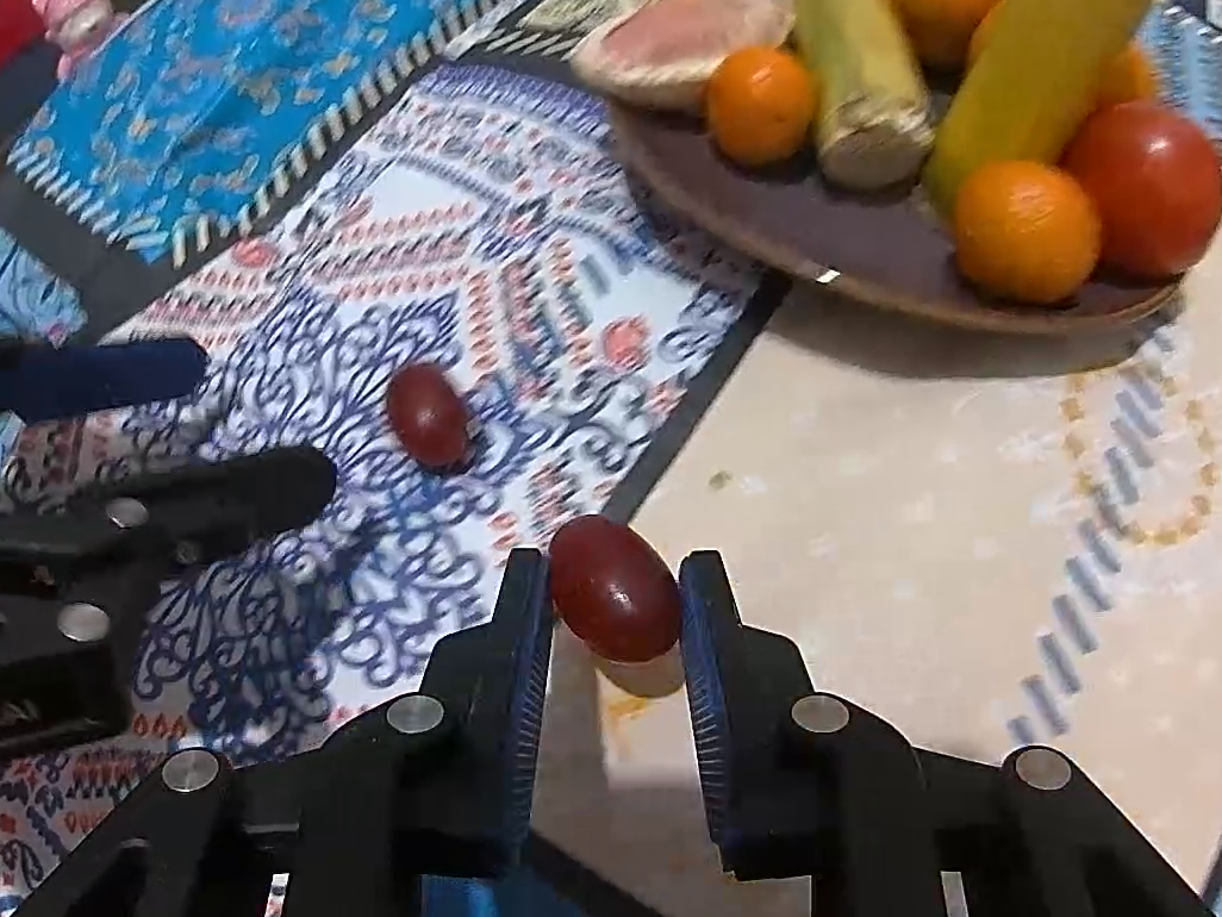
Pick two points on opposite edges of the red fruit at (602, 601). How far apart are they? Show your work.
Physical size ≈ 1.9 cm
Endpoints: (573, 631), (654, 549)
Size in pixels = √((654 - 573)² + (631 - 549)²) = 115 px
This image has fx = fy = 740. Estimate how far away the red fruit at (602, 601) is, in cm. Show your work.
Depth = focal length × physical size / size in pixels = 740 × 1.9 / 115 = 12.2 cm
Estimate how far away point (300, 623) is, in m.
0.15
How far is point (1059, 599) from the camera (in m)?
0.13
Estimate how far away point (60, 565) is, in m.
0.09
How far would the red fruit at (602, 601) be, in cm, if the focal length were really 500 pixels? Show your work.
Depth = focal length × physical size / size in pixels = 500 × 1.9 / 115 = 8.3 cm
